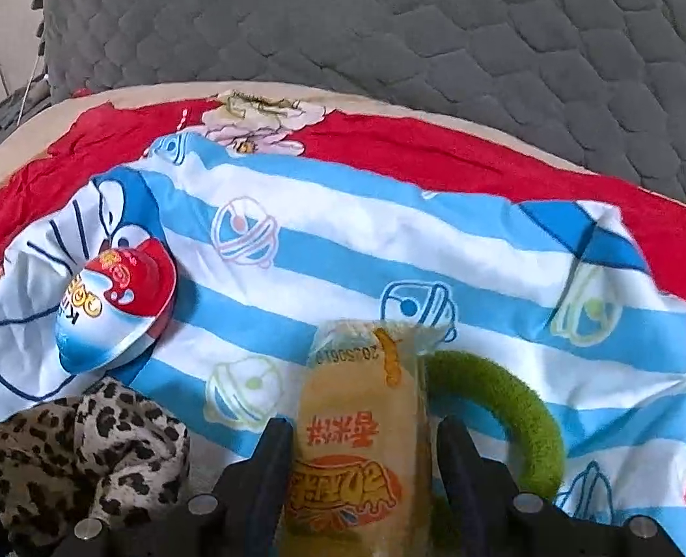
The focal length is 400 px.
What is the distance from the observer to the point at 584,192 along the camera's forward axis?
23.5cm

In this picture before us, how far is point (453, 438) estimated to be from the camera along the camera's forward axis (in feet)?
0.320

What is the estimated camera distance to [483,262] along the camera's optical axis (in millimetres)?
149

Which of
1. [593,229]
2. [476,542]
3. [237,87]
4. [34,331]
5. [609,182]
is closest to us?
[476,542]

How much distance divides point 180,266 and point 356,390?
131mm

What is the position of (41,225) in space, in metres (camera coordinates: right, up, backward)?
(-0.166, 0.034, -0.174)

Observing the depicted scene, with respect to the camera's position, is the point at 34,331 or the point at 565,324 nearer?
the point at 565,324

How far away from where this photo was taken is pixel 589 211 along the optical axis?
13.6 cm

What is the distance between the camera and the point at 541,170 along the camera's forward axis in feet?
0.843

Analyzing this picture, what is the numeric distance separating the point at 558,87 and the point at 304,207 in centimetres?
28.4

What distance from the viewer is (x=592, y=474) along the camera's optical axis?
106mm

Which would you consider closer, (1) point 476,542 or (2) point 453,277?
(1) point 476,542

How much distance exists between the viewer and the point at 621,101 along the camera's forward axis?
27.5 cm

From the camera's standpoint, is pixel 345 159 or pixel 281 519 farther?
pixel 345 159

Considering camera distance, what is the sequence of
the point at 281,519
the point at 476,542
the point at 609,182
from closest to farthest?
the point at 476,542 < the point at 281,519 < the point at 609,182

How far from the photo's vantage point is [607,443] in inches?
4.28

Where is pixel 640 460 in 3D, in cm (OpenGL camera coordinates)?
(9.2, -5.4, -8.9)

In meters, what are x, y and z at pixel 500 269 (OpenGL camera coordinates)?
(0.061, 0.004, -0.147)

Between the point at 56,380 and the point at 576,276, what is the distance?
24.4cm

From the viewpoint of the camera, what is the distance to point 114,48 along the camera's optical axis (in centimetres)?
41.7

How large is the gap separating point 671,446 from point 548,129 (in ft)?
1.058

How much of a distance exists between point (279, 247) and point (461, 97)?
26.4 cm

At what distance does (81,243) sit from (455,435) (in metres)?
0.209
